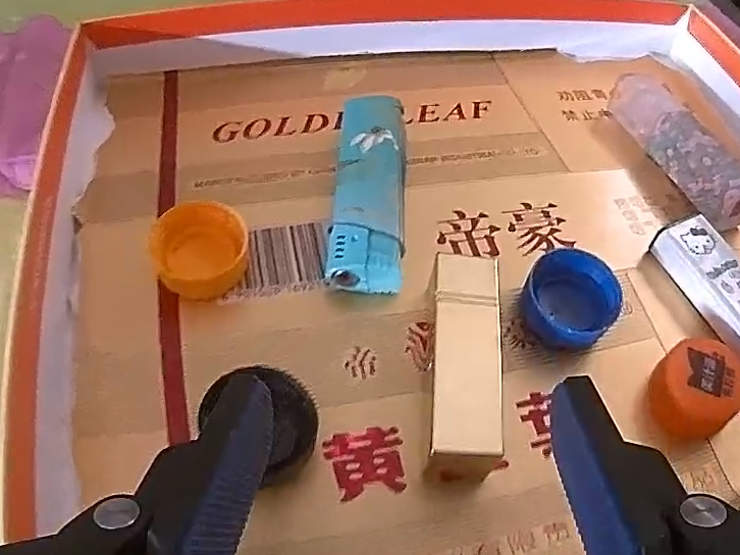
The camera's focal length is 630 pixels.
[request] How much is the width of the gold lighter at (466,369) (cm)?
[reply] 1.8
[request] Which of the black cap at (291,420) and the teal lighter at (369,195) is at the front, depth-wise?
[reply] black cap
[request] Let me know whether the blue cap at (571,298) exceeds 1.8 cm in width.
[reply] Yep
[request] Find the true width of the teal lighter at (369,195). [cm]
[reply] 2.3
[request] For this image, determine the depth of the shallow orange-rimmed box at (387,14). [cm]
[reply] 26.4
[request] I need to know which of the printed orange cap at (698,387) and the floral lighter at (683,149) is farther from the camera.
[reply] floral lighter
